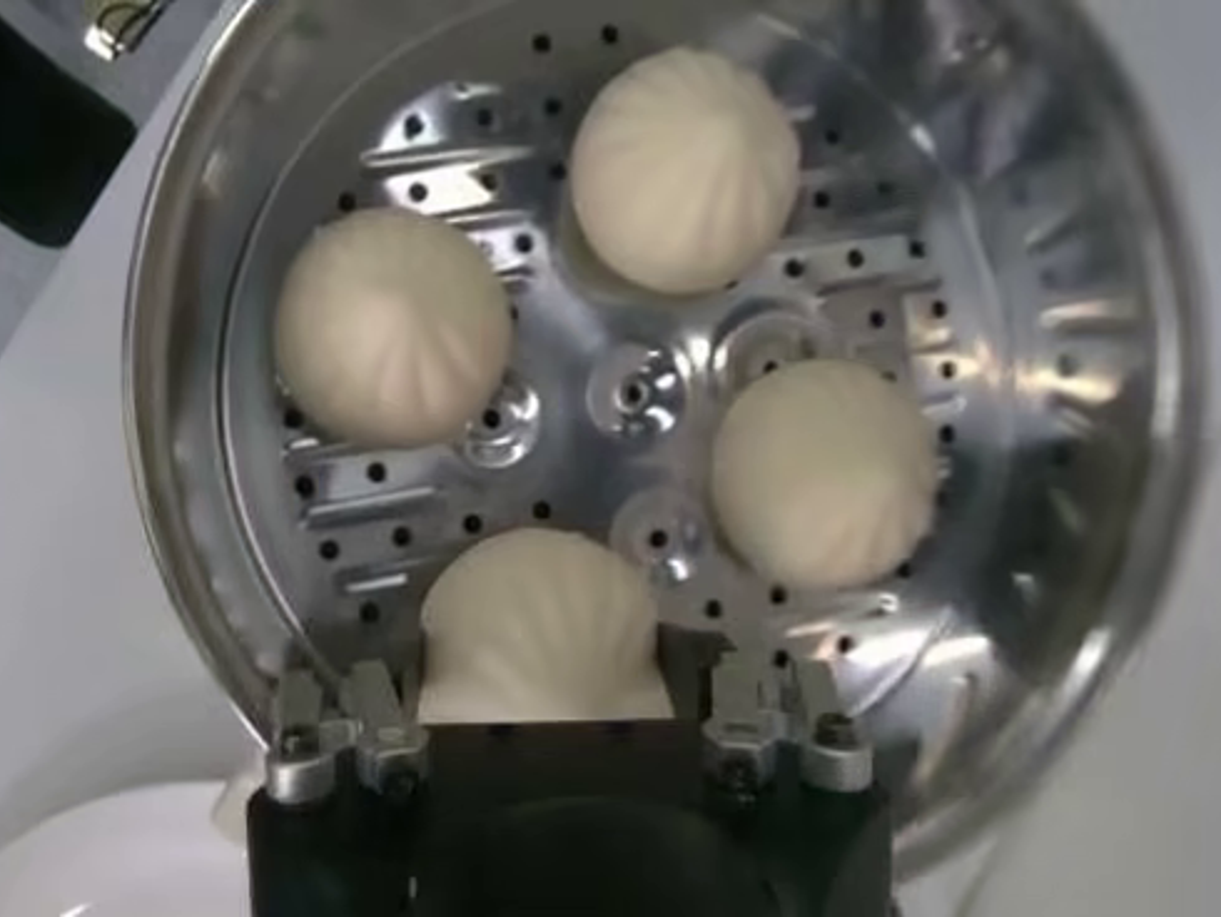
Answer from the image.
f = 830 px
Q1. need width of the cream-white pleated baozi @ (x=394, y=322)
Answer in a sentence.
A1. Edge to edge, the cream-white pleated baozi @ (x=394, y=322) spans 7 cm.

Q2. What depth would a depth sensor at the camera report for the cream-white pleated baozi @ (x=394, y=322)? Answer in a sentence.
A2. The distance from the camera to the cream-white pleated baozi @ (x=394, y=322) is 23 cm.

